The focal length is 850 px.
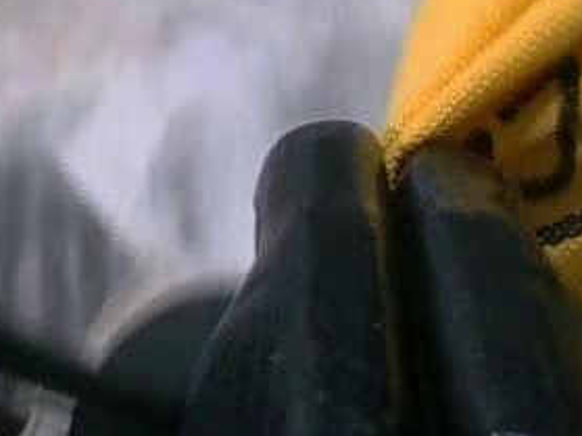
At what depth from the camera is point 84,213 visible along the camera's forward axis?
987 mm

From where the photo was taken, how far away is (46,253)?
3.208 feet

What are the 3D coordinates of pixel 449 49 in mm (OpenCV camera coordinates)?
(16, -18, 87)

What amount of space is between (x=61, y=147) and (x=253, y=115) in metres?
0.25

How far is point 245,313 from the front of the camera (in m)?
0.07

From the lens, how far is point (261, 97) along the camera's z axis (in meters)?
0.98

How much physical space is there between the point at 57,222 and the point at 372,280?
3.166 feet

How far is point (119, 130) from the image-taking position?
1.02 metres

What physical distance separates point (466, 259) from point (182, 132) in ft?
3.08

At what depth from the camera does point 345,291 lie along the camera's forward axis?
0.213ft

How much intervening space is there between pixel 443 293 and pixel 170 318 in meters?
0.82

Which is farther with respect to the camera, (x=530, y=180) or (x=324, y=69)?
(x=324, y=69)

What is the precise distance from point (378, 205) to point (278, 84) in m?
0.91

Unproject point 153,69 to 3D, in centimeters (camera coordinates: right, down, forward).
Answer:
(-17.1, -18.4, 104.2)

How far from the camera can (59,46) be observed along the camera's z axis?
110.6 centimetres

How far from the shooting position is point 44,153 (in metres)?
1.04

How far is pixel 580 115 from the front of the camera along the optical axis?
92mm

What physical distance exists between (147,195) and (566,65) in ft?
2.97

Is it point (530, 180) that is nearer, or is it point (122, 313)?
point (530, 180)

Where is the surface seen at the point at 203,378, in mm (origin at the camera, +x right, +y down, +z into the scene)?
(-7, 12, 66)
